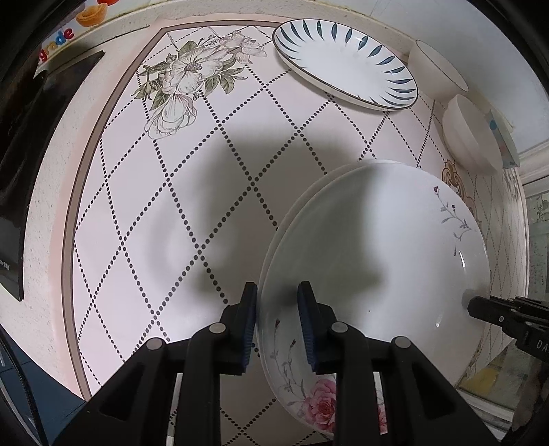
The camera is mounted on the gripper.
1. As seen in the photo, which lies farther from the camera: point (x=383, y=201) or point (x=330, y=69)?
(A) point (x=383, y=201)
(B) point (x=330, y=69)
(B)
2. is point (x=299, y=206) behind point (x=409, y=229) depth-wise
(A) No
(B) Yes
(A)
3. Which is closer to where the photo was taken from, point (x=144, y=226) or point (x=328, y=354)?
(A) point (x=328, y=354)
(B) point (x=144, y=226)
(A)
4. Estimate how far from the lens point (x=359, y=268) is.
(A) 0.065 meters
(B) 0.030 meters
(C) 0.014 meters
(D) 0.140 meters
(D)
